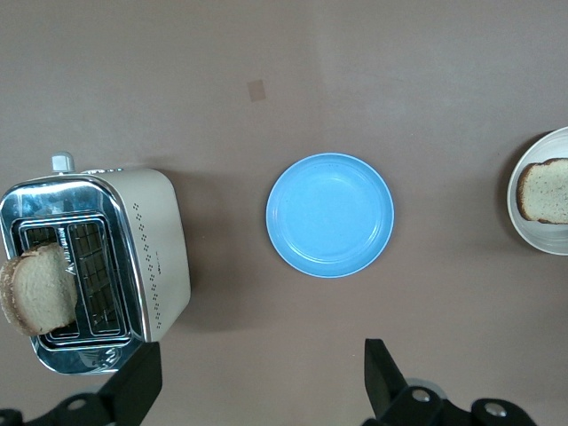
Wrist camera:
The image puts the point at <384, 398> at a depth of 118 mm.
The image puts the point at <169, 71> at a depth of 528 mm.
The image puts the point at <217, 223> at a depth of 569 mm.
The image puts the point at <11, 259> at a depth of 375 mm.
